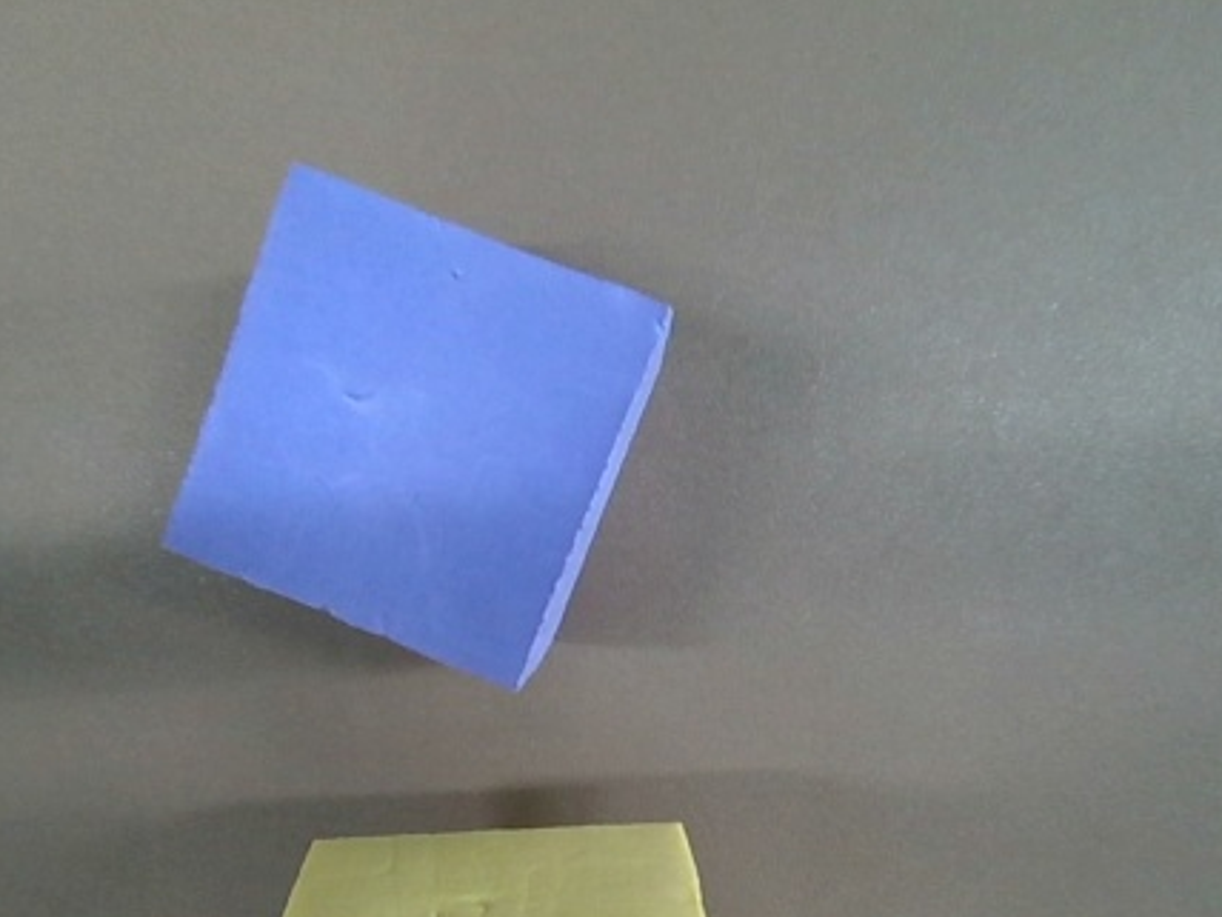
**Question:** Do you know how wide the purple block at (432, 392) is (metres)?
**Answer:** Approximately 0.059 metres

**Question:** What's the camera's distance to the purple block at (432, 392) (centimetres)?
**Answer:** Approximately 16.0 centimetres

